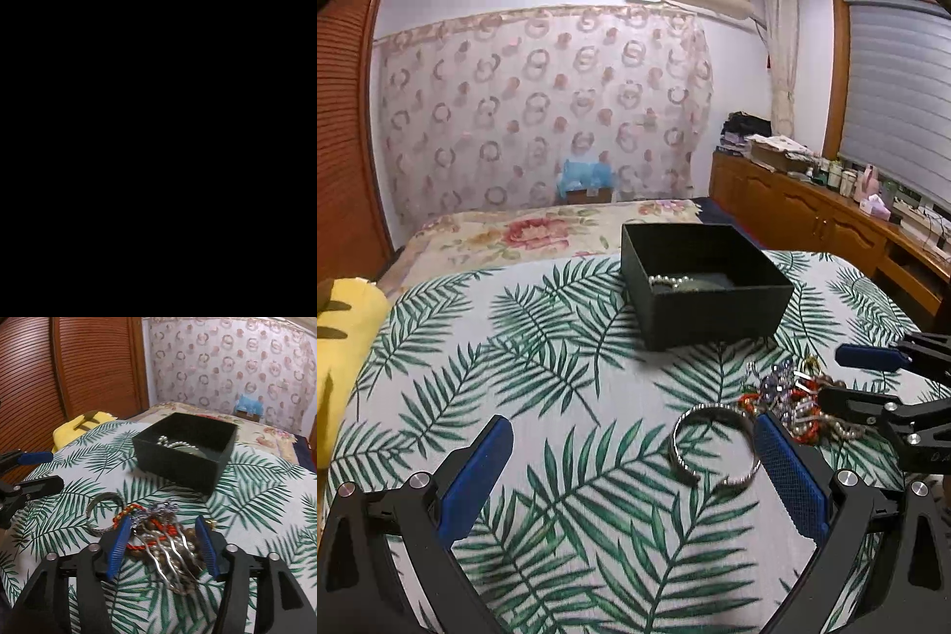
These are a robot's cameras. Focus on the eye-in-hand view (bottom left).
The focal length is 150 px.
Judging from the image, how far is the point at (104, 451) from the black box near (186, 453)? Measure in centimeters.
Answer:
20.3 centimeters
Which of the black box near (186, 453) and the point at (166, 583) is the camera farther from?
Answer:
the black box near (186, 453)
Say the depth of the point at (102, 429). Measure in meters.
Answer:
0.415 meters
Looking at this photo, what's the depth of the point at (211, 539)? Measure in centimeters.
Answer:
8.4 centimeters
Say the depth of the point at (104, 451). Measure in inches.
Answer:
12.1 inches
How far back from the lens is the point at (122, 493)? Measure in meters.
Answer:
0.211 meters
